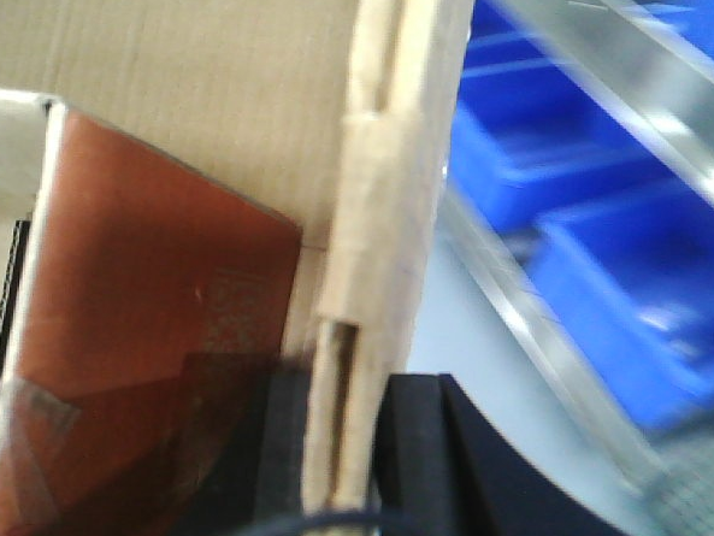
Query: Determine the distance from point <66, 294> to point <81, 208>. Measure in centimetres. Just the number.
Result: 1.6
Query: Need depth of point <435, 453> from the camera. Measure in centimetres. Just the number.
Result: 8.5
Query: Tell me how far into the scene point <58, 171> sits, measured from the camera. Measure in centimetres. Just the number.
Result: 10.4
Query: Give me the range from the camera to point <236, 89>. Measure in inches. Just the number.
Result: 10.6
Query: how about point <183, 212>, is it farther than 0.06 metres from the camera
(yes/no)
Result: yes
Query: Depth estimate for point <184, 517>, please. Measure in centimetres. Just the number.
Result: 7.3
